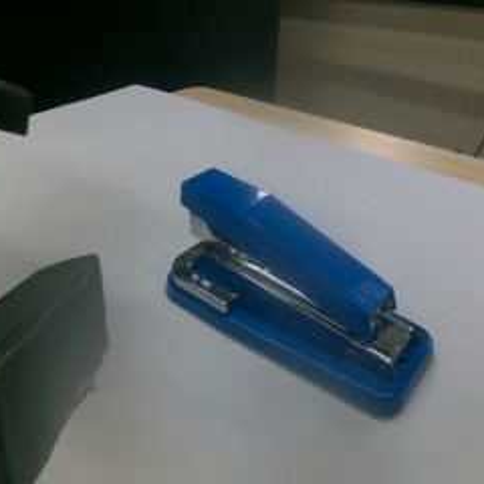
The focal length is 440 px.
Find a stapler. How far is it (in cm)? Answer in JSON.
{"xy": [299, 283], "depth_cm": 18.7}
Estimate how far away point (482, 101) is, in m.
1.265
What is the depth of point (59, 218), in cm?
29.8
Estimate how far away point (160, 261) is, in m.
0.258
